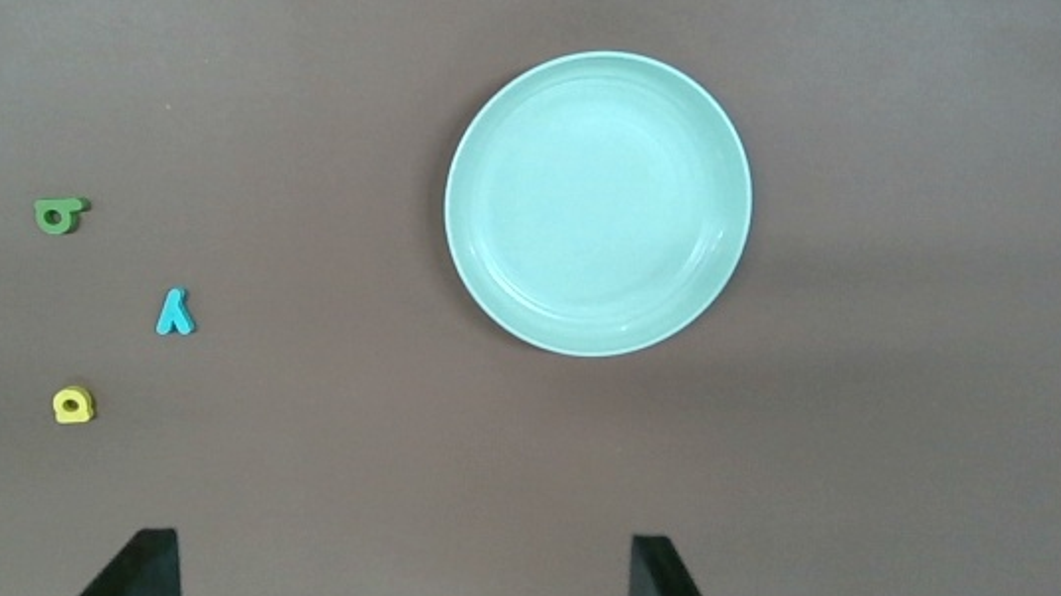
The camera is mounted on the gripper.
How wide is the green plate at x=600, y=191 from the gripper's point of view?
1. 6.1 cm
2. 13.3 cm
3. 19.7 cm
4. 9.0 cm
3.
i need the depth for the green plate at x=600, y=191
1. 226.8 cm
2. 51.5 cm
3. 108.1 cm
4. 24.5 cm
2.
